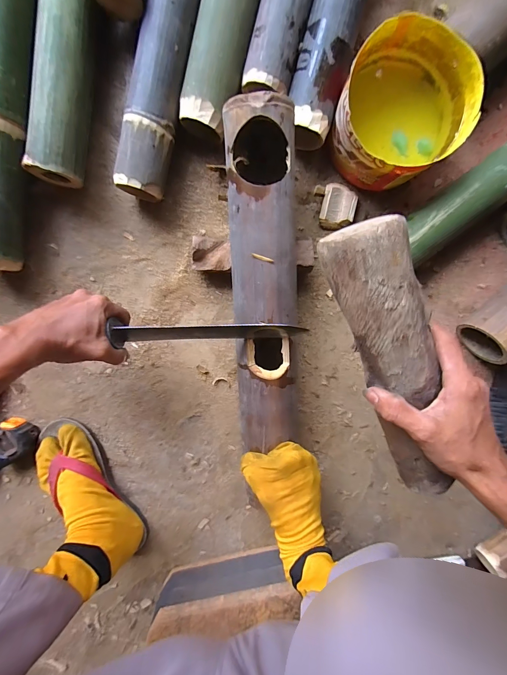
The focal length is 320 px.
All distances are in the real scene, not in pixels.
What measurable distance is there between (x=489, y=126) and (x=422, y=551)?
0.658 m

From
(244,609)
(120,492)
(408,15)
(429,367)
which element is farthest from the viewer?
(120,492)

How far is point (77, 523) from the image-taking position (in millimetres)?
433

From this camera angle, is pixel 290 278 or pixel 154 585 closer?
pixel 290 278

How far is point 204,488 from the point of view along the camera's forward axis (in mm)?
509

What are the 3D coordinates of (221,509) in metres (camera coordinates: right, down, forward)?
(-0.052, 0.282, 0.516)

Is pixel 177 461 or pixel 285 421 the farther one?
pixel 177 461

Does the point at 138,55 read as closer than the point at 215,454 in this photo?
Yes

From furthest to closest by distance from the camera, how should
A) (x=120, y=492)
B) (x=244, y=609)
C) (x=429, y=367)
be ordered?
(x=120, y=492)
(x=244, y=609)
(x=429, y=367)

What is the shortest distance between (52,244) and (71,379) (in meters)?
0.193

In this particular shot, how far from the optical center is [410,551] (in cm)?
52.1

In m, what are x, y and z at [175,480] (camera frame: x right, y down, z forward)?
(-0.125, 0.230, 0.509)

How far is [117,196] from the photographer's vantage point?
1.484 ft

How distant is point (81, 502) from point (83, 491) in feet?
0.049

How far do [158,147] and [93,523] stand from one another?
490mm

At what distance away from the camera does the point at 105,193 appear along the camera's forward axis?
1.491 feet

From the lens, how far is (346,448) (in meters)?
0.513

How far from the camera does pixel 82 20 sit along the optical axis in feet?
1.231

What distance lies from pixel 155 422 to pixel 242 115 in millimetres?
418

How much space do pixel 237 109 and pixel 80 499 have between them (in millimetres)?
521

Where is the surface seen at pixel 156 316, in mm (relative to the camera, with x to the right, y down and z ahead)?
(-141, -29, 475)

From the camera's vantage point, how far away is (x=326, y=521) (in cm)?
52.8

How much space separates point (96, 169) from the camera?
44.4cm
